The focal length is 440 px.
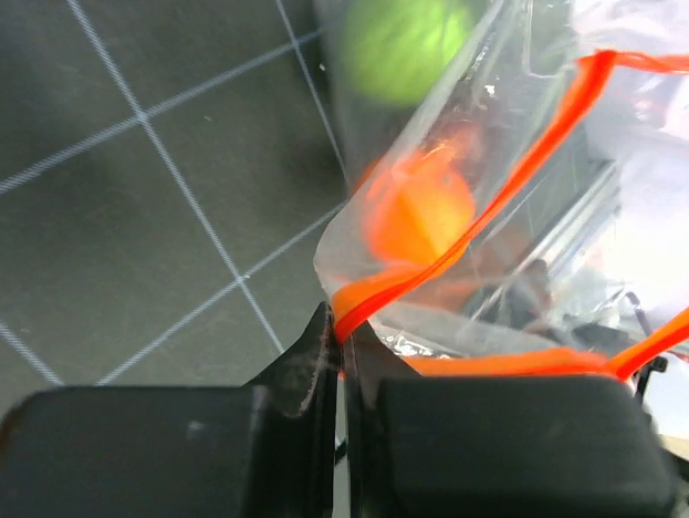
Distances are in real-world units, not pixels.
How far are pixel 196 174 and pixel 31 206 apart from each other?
0.080 meters

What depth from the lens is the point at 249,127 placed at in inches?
10.19

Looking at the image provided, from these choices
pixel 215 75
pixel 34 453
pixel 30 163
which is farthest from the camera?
pixel 215 75

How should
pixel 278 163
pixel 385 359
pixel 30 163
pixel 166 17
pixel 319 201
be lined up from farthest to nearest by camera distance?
pixel 319 201 → pixel 278 163 → pixel 166 17 → pixel 30 163 → pixel 385 359

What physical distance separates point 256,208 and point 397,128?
0.423 ft

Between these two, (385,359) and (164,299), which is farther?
(164,299)

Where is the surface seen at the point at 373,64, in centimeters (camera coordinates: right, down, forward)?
(2.0, -13.7, 30.5)

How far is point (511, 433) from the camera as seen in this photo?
3.2cm

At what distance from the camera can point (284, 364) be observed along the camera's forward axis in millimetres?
90

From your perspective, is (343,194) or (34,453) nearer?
(34,453)

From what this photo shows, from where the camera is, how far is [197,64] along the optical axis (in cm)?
23.3

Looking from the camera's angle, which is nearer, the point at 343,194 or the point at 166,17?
the point at 166,17

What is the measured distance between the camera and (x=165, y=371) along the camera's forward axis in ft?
0.846

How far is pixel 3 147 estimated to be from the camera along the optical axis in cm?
19.1

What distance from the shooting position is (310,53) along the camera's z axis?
27.3 centimetres

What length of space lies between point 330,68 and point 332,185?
0.077 m

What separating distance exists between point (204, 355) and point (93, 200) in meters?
0.112

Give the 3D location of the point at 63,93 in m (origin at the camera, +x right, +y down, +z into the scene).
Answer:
(-0.130, -0.077, 0.200)

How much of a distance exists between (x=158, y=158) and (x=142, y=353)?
110 millimetres

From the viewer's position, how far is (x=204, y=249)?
0.845 ft

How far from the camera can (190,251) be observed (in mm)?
253

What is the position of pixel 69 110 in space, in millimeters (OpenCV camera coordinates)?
(-129, -70, 203)

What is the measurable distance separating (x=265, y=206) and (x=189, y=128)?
0.064m
